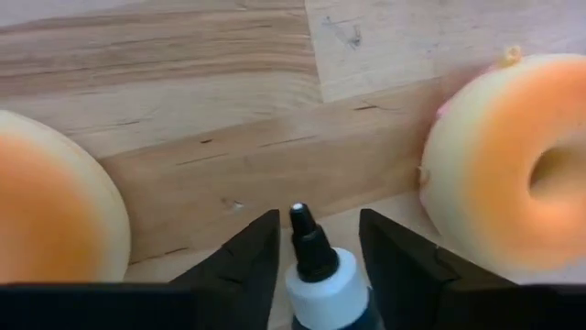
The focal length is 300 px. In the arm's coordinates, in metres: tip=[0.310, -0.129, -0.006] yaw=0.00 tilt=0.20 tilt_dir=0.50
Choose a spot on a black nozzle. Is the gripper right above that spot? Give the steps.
Black nozzle: pixel (315, 266)
Going straight down, the gripper lands at: (323, 219)
Offset right in the picture ≈ -0.007 m
Offset up in the picture ≈ -0.009 m
Picture right, in the arm's axes = (cos(yaw), sin(yaw)) = (cos(0.00), sin(0.00)) = (1.000, 0.000)
Picture up, in the arm's axes = (-sin(yaw), cos(yaw)) = (0.000, 1.000)
Move = offset right × picture right + offset up × picture up = -0.007 × (1.000, 0.000) + (-0.009) × (0.000, 1.000) = (-0.007, -0.009) m
New position = tip + move = (0.310, -0.129) + (-0.007, -0.009) = (0.303, -0.138) m
Distance to move = √((-0.007)² + (-0.009)²) = 0.011 m
Lined up (within 0.02 m)? 0.011 < 0.02, so yes
